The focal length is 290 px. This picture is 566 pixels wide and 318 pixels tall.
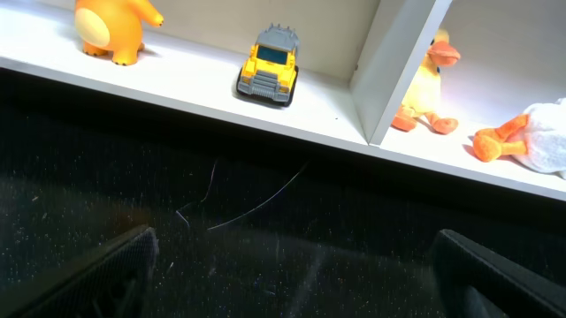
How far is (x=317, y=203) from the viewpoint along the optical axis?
1.149 feet

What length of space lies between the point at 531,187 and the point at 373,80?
0.681ft

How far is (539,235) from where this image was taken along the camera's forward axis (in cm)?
39.8

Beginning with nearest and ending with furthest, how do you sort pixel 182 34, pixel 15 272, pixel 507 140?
pixel 15 272 < pixel 507 140 < pixel 182 34

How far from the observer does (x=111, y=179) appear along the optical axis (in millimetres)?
307

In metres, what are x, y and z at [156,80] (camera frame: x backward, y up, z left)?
(-0.311, 0.086, 0.130)

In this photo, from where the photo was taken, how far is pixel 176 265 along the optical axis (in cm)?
24.5

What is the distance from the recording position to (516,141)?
1.083 ft

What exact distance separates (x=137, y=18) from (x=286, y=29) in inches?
6.42

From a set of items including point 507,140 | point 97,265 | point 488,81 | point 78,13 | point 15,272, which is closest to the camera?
point 97,265

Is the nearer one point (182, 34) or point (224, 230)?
point (224, 230)

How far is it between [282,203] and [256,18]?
277 mm

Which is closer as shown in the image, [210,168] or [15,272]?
[15,272]

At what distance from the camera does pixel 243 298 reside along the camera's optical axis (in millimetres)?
235

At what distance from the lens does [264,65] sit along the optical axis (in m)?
0.295

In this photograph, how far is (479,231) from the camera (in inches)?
14.73

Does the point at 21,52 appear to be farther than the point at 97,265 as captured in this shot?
Yes

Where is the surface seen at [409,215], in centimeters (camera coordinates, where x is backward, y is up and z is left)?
(-36.9, -7.3, -17.1)

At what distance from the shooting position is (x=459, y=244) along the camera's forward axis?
0.086 m

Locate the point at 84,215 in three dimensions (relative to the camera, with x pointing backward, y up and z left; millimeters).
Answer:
(-265, -52, 179)

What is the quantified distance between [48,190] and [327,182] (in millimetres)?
314

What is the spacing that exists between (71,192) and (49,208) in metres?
0.025

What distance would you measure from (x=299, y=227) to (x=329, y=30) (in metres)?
0.296
